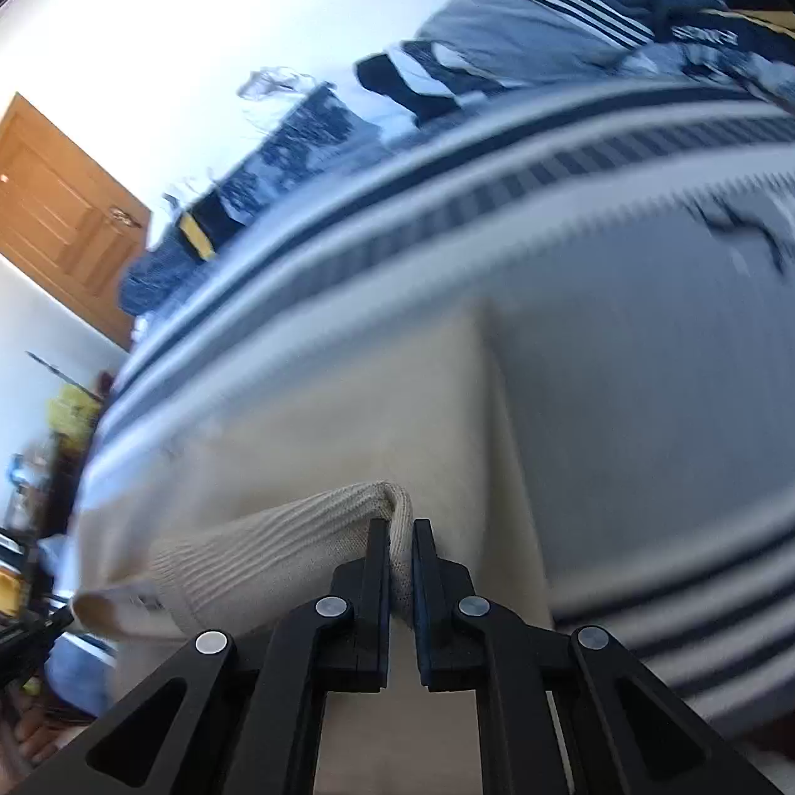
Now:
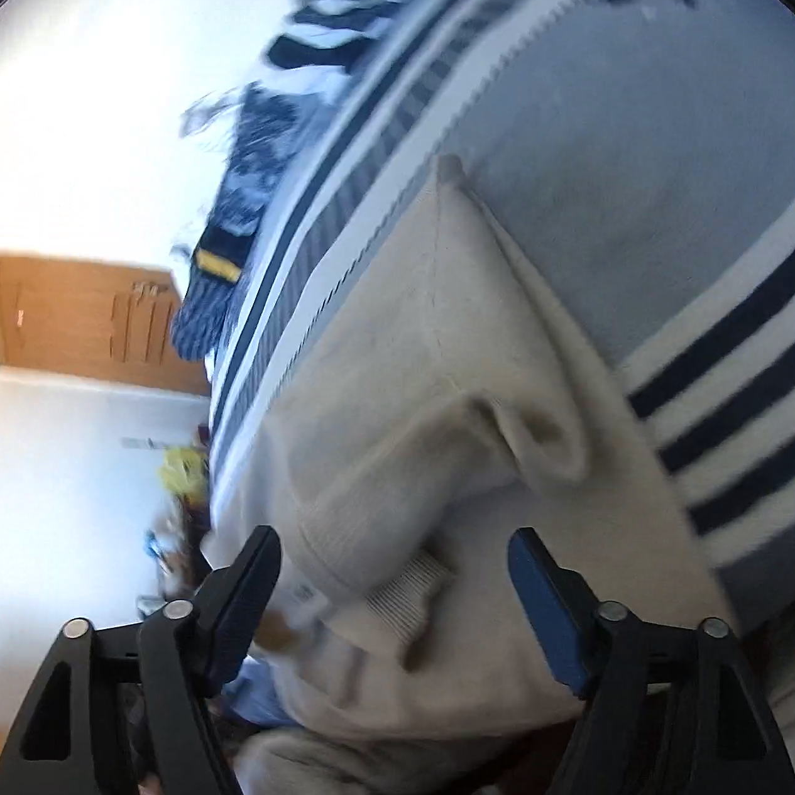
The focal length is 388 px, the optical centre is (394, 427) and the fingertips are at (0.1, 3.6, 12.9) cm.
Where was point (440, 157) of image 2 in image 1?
[478, 293]
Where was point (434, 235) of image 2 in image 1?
[436, 369]
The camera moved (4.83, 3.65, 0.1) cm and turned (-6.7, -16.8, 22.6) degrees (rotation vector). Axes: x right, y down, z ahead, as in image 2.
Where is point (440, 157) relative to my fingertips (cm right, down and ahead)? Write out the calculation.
Match in image 1: (478, 293)
Lens distortion: too large to triangulate
Depth ≈ 22.1 cm
Right of the camera ≈ 3.2 cm
Down from the camera ≈ -18.9 cm
From the fingertips = (right, down, depth) - fingertips = (3.2, -18.9, 22.1) - (0.1, 3.6, 12.9) = (3.1, -22.5, 9.2) cm
If I closed now, would that point be between the fingertips? no
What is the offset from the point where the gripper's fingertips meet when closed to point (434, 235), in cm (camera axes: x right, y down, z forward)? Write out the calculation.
Match in image 1: (436, 369)
Lens distortion: large, but it mostly cancels out here
With the camera's turn undone = (436, 369) rotated by (6.7, 16.8, -22.6) degrees = (520, 280)
Disparity in x = 520 - 434 = 86 px
Pixels from centre = 520 - 394 = 126 px
Depth = (focal length · move right - pixels from centre · move ahead) / disparity = (388 · 4.83 - 126 · 0.1) / 86 = (1874.04 - 12.6) / 86 = 1861.44 / 86 = 21.6 cm
Right of the camera ≈ 2.4 cm
Down from the camera ≈ -11.8 cm
From the fingertips = (right, down, depth) - fingertips = (2.4, -11.8, 21.6) - (0.1, 3.6, 12.9) = (2.3, -15.4, 8.7) cm
If I closed now, would that point be between the fingertips? no
